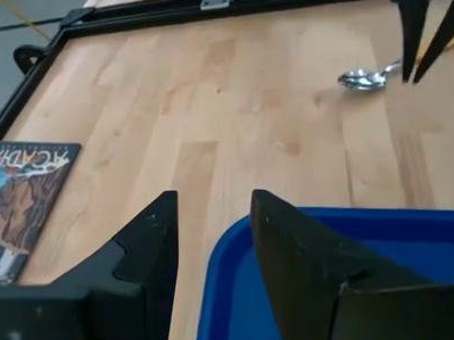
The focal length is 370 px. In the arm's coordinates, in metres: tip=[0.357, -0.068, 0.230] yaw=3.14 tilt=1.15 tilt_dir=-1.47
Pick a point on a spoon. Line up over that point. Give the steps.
Spoon: at (369, 77)
Spot straight below the gripper: below the image
Error right in the image ≈ 0.173 m
Error up in the image ≈ 0.307 m
Image right, in the arm's axes = (cos(yaw), sin(yaw)) = (cos(3.14), sin(3.14)) = (-1.000, 0.002)
Image up, in the arm's axes = (-sin(yaw), cos(yaw)) = (-0.002, -1.000)
Move = error right × image right + error up × image up = 0.173 × (-1.000, 0.002) + 0.307 × (-0.002, -1.000) = (-0.174, -0.307) m
New position = tip + move = (0.357, -0.068) + (-0.174, -0.307) = (0.183, -0.375) m
Distance to move = √((-0.174)² + (-0.307)²) = 0.353 m
Lined up before moving (within 0.02 m)? 0.353 ≥ 0.02, so no
